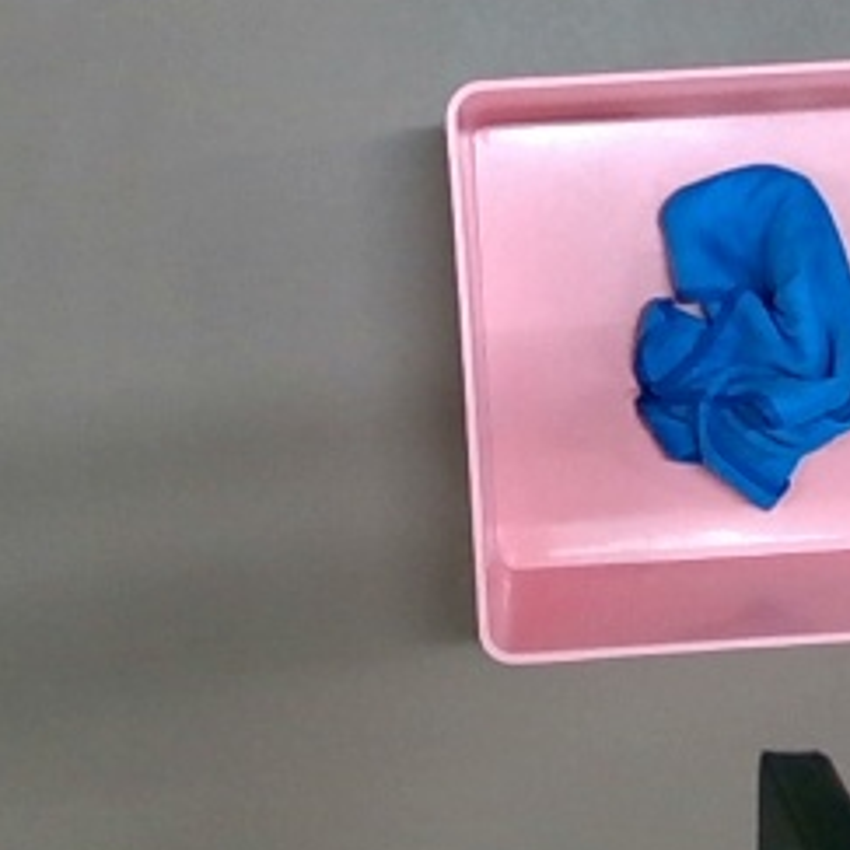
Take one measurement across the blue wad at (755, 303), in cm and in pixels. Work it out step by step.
Physical span ≈ 15.8 cm
Endpoints: (755, 166), (755, 505)
Span in pixels = 505 - 166 = 339 px
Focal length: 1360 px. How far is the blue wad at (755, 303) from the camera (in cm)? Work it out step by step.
Depth = focal length * physical span / span in pixels = 1360 * 15.8 / 339 = 63.4 cm
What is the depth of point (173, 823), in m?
0.673
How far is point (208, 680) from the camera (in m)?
0.667
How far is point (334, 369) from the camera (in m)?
0.654
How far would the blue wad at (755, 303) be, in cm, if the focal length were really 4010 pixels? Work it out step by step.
Depth = focal length * physical span / span in pixels = 4010 * 15.8 / 339 = 186.9 cm
